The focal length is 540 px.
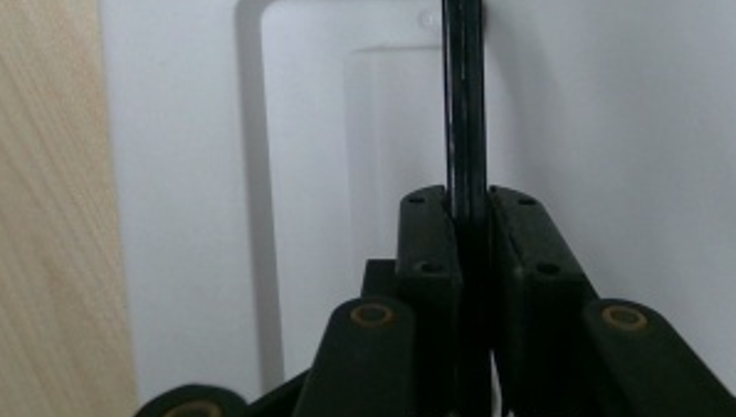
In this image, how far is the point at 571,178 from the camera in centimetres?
15.7

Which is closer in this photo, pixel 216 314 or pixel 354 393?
pixel 354 393

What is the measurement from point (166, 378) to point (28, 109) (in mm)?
89

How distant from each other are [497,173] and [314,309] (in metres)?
0.07

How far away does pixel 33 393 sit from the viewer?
0.17 metres

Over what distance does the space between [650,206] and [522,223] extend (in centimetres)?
9.1

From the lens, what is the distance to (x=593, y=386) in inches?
2.44

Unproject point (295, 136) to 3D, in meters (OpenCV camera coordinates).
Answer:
(-0.021, -0.021, 0.158)

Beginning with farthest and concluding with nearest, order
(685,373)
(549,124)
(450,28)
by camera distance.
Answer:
(549,124) > (450,28) > (685,373)

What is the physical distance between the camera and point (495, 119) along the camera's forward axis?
155 millimetres

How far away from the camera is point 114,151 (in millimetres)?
154

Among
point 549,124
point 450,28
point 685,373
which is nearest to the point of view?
point 685,373

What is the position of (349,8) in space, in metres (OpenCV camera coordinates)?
(-0.005, -0.056, 0.150)

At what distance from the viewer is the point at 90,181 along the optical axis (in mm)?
163

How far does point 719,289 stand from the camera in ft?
0.53

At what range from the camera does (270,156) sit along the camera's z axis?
160 millimetres

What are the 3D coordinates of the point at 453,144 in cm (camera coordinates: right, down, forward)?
(1.5, -1.1, 9.1)

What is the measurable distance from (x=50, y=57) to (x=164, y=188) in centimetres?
4.9

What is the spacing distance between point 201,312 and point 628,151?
0.14 metres

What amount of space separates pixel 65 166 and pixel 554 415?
0.491ft

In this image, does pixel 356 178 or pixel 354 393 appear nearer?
pixel 354 393

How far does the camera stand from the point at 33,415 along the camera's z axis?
0.571 feet
